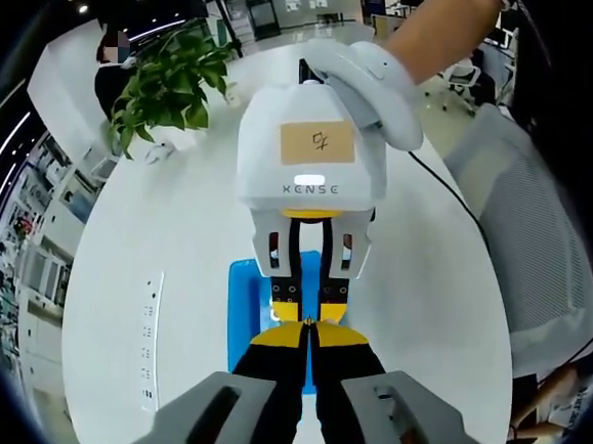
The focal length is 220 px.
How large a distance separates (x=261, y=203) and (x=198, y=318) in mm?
302

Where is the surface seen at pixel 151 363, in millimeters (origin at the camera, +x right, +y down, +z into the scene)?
(-262, 248, 255)

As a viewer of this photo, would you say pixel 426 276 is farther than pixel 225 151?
No

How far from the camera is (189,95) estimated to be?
0.41 m

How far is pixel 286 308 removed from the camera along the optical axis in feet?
0.52

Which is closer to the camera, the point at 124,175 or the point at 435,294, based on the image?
the point at 435,294

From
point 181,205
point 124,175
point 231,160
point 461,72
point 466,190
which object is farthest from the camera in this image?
point 461,72

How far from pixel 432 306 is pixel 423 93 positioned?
8.125 feet

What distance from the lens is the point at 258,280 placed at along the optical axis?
0.30m

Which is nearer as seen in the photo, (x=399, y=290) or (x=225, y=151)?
(x=399, y=290)

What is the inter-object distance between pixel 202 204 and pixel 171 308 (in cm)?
22.0

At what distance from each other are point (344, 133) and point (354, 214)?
0.254ft

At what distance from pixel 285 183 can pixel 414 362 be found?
271mm

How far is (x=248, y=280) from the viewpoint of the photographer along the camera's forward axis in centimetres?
29.8

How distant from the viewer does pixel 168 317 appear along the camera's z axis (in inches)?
11.87

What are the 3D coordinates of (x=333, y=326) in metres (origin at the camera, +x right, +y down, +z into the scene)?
(0.019, 0.056, 0.105)

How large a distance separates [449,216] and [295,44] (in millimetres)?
1553

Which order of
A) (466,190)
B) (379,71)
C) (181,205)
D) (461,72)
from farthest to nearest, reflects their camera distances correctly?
(461,72)
(181,205)
(466,190)
(379,71)

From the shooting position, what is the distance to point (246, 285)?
0.953 feet

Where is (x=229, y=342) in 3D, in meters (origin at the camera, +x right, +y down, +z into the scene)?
(-0.079, 0.139, 0.216)

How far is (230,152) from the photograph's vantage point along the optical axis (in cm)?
49.9

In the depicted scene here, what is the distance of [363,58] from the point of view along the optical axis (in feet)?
0.20

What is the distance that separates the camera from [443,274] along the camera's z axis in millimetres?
248
